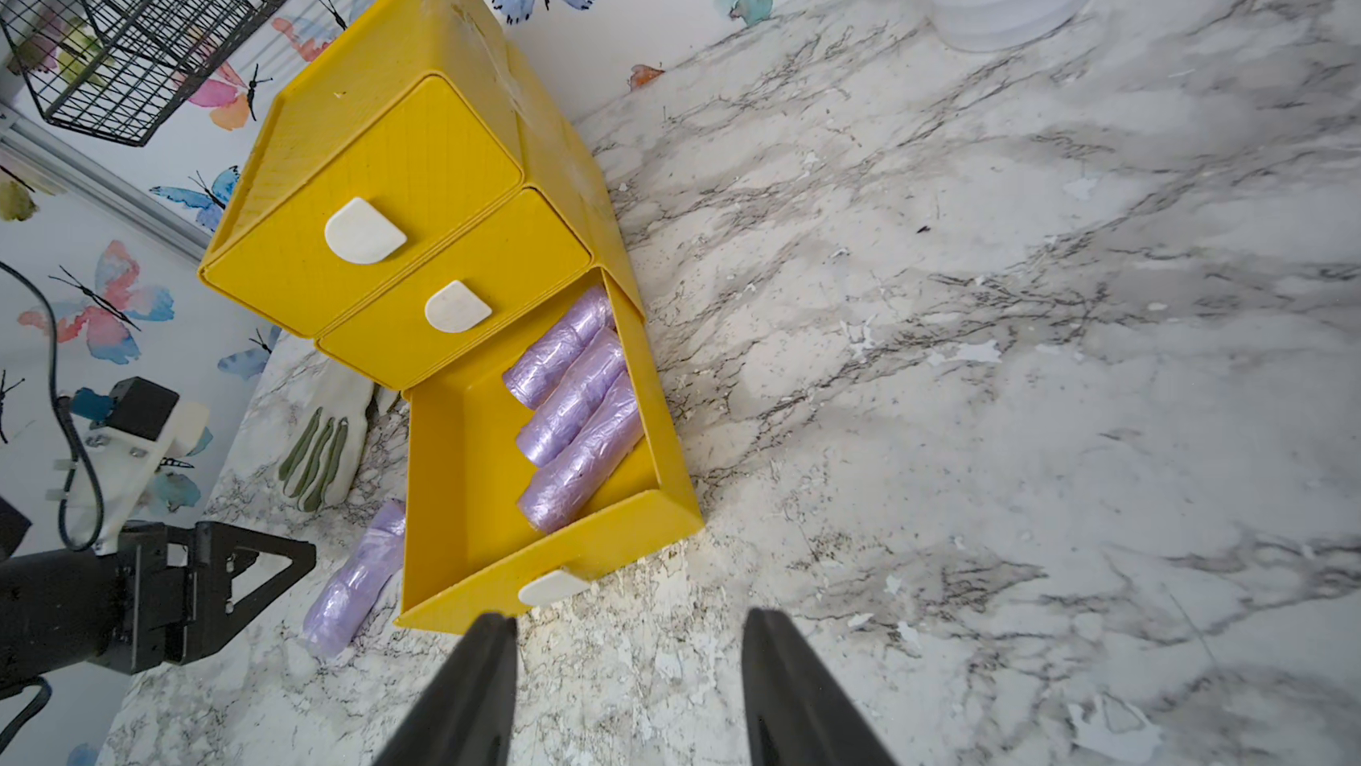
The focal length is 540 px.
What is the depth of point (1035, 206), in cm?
30.7
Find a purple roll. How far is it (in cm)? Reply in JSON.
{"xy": [575, 475], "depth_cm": 34.2}
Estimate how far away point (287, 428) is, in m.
0.643
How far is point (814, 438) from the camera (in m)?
0.311
